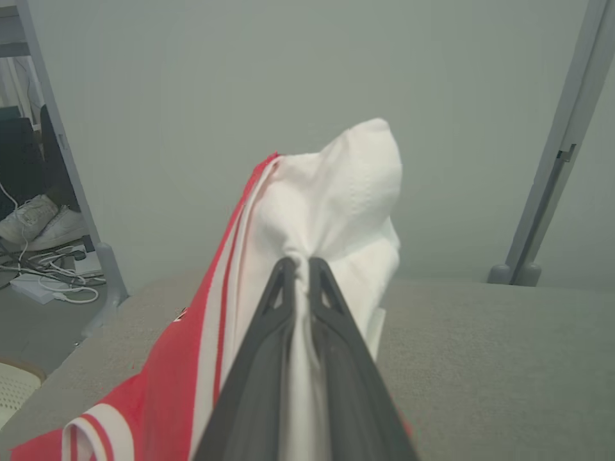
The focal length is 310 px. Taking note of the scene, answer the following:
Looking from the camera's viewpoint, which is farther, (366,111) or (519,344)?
(366,111)

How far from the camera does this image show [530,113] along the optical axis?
557 millimetres

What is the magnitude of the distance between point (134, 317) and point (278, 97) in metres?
0.448

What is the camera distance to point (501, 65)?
531 millimetres

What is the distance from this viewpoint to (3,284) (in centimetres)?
104.3

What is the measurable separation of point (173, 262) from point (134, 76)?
423 mm

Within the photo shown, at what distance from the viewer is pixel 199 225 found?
0.736 m

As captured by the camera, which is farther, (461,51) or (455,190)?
(455,190)

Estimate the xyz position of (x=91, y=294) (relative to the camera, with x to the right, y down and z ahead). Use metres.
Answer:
(-0.696, 0.208, 0.991)

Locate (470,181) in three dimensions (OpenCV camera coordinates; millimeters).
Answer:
(323, -97, 622)

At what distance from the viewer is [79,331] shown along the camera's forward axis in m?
0.855

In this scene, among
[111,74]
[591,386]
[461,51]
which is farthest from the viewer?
[111,74]

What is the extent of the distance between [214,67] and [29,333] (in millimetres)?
889

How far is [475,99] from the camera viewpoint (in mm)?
559

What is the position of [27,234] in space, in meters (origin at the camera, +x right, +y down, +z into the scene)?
(-1.061, 0.012, 1.157)

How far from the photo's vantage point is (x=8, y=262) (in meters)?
1.154

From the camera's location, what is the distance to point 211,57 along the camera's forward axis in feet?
1.897

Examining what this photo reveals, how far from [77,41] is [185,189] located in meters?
0.331

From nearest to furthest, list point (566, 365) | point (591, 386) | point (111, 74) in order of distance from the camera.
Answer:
point (591, 386), point (566, 365), point (111, 74)

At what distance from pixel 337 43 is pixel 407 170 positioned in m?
0.261

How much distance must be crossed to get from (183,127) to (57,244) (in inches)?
39.17

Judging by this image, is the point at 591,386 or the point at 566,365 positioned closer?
the point at 591,386

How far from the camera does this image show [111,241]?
789 millimetres
